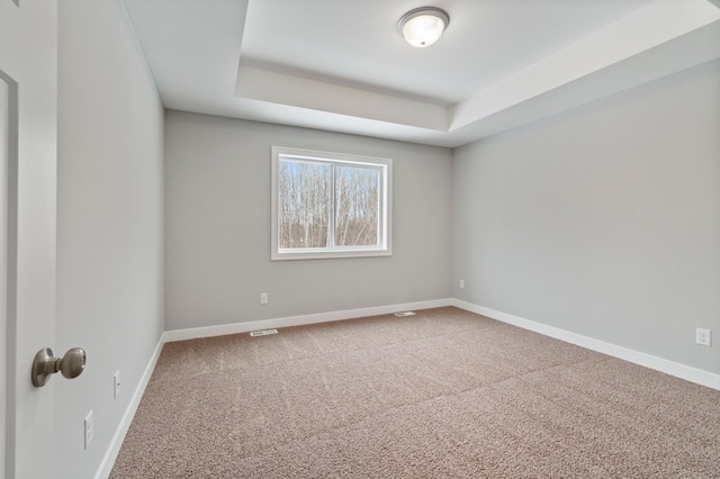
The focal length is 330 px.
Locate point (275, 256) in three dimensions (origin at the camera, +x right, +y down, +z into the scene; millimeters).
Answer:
(-962, 198, 3705)

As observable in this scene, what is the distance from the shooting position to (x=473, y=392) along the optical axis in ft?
7.44

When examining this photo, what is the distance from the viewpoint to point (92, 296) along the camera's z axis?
1.36 m

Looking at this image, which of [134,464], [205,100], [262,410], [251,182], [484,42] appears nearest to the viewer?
[134,464]

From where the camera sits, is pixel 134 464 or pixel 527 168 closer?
pixel 134 464

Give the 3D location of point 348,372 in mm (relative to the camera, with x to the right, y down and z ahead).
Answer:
(-93, 1054, 2586)

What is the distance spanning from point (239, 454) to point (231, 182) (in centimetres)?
263

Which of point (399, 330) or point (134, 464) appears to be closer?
point (134, 464)

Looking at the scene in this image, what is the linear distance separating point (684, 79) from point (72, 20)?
12.3 feet

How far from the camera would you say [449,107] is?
3900 millimetres

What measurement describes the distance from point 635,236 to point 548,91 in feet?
4.77

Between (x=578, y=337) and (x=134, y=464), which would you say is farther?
(x=578, y=337)

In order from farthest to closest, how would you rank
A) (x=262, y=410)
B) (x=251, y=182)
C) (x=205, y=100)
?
1. (x=251, y=182)
2. (x=205, y=100)
3. (x=262, y=410)

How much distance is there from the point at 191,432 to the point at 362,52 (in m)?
2.92

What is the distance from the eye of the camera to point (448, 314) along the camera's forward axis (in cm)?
428

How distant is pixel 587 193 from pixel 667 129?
74cm

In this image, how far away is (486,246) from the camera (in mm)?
4262

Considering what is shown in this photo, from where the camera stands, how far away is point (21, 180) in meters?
0.54

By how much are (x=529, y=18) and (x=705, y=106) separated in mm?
1482

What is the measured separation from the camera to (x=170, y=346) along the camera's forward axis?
311 centimetres

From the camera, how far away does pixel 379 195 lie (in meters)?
4.42

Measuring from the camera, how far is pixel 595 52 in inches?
96.0

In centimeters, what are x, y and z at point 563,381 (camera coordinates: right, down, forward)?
(151, 106, 244)
